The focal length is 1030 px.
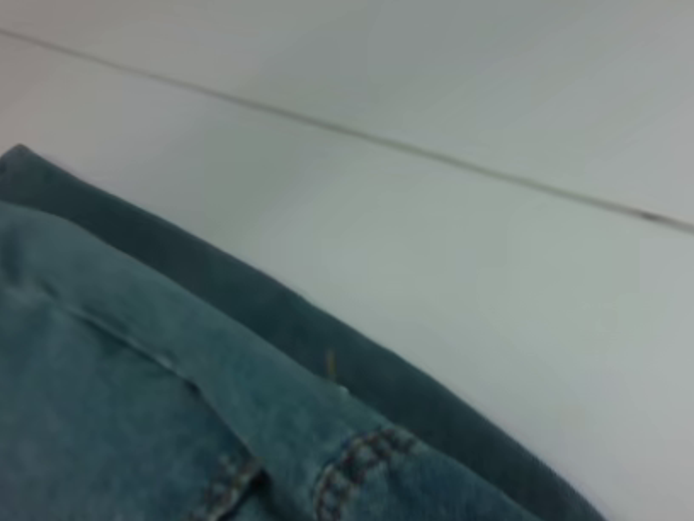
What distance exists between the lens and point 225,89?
1.985ft

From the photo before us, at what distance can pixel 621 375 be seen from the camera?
0.380 metres

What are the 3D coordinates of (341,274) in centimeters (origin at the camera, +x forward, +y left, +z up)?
(46.0, 0.3, -0.6)

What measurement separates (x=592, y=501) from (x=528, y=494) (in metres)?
0.023

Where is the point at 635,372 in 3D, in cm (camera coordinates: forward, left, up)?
(38.0, -10.7, -4.1)

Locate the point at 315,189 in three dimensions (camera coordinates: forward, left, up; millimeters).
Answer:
(511, 16, 35)

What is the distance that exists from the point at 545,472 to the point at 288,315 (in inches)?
5.44

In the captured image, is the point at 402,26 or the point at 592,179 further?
the point at 402,26

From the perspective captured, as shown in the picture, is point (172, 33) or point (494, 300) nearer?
point (494, 300)

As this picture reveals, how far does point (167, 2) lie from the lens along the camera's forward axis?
71.0cm

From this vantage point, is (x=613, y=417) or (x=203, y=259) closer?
(x=613, y=417)

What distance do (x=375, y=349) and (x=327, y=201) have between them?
112mm

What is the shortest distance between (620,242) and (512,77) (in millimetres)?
145

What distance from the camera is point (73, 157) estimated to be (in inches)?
23.10

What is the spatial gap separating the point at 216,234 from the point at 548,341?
182mm

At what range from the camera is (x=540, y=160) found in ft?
1.594

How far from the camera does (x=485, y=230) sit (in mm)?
458

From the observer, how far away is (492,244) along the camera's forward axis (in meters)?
0.450

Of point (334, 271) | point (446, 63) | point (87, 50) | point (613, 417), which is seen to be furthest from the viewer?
point (87, 50)

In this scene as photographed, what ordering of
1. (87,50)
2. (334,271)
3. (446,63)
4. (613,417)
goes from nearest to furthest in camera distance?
1. (613,417)
2. (334,271)
3. (446,63)
4. (87,50)

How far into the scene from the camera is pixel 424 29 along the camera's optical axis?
0.603m

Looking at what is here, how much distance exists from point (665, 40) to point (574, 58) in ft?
0.156

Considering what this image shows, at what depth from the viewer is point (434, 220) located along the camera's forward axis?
0.473m
